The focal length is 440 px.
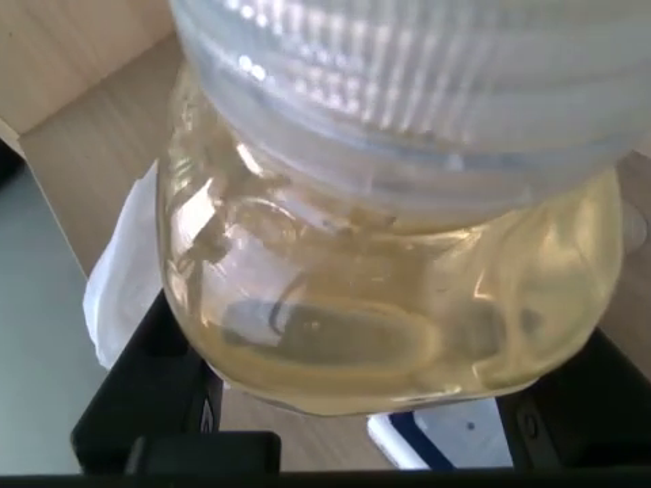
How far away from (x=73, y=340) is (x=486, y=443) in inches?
52.16

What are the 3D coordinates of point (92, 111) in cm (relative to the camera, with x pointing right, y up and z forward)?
(-32.4, 18.5, 59.8)

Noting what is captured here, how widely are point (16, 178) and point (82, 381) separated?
0.931m

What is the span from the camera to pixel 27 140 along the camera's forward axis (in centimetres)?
59.3

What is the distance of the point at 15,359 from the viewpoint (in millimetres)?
1270

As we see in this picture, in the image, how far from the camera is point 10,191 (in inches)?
63.61

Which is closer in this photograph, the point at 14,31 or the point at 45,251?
the point at 14,31

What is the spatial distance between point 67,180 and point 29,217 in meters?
1.246

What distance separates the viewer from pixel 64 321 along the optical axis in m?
1.314

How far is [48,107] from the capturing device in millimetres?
599

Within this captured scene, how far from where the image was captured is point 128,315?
31.3 centimetres

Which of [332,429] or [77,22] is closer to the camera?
[332,429]

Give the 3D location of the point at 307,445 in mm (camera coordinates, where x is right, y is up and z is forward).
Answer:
(-15, -158, 347)

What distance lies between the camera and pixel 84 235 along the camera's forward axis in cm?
49.4

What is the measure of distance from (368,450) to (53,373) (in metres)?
1.229

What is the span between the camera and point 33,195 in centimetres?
158.8

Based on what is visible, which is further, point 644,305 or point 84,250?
point 84,250

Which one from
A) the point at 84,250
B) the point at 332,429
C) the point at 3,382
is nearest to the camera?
the point at 332,429

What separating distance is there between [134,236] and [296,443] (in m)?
0.202

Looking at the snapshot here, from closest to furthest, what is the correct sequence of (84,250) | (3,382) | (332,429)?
(332,429) → (84,250) → (3,382)

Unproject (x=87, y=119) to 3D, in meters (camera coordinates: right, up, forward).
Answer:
(-0.328, 0.171, 0.591)

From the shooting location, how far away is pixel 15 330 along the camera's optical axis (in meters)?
1.319

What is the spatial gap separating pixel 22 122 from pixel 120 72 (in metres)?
0.151
